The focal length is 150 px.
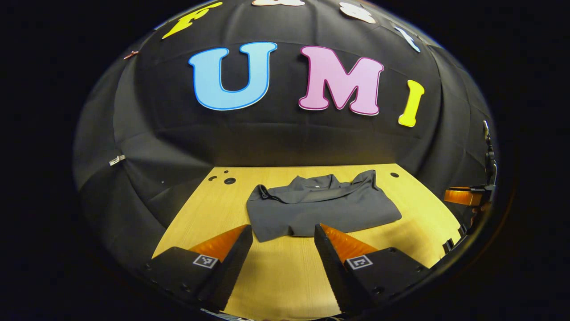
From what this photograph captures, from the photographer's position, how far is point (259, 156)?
0.652 meters

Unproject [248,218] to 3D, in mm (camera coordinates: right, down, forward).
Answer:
(-110, 192, 403)

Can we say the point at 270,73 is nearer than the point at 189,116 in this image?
Yes

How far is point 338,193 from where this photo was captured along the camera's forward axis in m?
0.495

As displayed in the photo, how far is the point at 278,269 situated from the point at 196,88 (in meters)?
0.703

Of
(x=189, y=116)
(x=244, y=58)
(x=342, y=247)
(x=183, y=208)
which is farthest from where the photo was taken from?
(x=189, y=116)

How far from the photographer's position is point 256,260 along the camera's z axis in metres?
0.264

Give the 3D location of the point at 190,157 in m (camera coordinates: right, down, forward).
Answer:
(-0.479, -0.035, 0.616)

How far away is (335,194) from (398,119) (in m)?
0.535

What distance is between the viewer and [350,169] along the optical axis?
67.6 centimetres

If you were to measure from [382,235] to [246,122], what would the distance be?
2.136ft

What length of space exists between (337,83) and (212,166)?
73.9 centimetres

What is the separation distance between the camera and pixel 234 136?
565mm

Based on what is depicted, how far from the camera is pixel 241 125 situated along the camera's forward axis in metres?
0.529

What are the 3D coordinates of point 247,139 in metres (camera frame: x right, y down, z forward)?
(-0.153, -0.114, 0.581)

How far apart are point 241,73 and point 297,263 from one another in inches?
26.33

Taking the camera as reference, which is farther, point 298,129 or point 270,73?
point 298,129

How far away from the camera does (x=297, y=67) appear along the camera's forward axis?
397 millimetres

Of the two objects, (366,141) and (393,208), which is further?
(366,141)

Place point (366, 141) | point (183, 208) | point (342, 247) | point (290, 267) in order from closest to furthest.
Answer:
point (342, 247) < point (290, 267) < point (183, 208) < point (366, 141)

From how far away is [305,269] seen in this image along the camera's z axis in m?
0.242

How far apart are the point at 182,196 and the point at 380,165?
1.126 metres

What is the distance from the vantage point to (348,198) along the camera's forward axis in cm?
46.2
